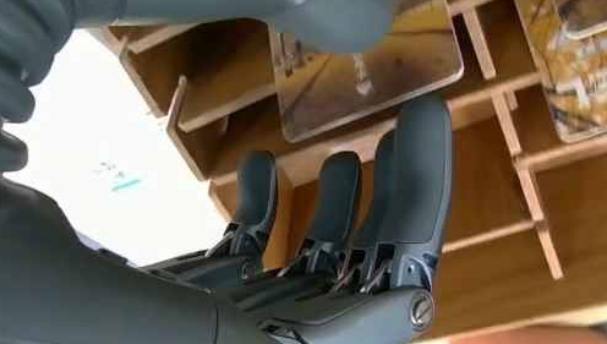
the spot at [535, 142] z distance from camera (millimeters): 156
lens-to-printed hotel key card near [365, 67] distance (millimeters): 143
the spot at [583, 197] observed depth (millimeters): 190
